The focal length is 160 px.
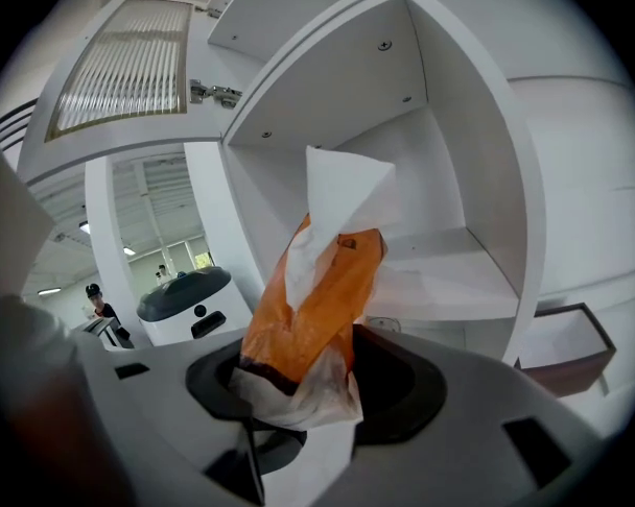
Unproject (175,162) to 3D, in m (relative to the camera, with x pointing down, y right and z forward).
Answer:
(-1.213, -1.887, 1.473)

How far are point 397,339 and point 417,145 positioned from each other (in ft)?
1.062

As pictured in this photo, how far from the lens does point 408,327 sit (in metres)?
0.341

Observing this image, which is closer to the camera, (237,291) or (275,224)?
(275,224)

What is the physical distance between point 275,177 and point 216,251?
1.127 metres

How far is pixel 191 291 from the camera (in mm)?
557

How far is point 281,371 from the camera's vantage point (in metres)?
0.064

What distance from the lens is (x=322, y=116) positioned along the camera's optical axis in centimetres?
18.5

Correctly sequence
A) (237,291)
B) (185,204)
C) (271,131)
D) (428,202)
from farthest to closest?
(185,204), (237,291), (428,202), (271,131)

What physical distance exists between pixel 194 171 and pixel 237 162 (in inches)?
48.48

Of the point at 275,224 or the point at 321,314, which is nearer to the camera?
the point at 321,314

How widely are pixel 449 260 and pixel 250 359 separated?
0.357 m

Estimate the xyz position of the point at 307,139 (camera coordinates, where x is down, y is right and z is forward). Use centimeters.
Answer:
(-20.3, -1.7, 24.2)

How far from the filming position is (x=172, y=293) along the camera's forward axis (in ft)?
1.656

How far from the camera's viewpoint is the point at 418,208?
0.275 m

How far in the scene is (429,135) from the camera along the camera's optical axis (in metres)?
0.207

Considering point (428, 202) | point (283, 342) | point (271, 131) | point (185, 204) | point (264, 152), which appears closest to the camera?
point (283, 342)

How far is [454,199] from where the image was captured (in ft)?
0.739

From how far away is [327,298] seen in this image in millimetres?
77

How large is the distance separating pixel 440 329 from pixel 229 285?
2.803 ft

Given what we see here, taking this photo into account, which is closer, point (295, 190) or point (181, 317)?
point (295, 190)

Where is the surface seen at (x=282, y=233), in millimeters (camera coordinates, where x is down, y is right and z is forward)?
(-32, -55, 243)
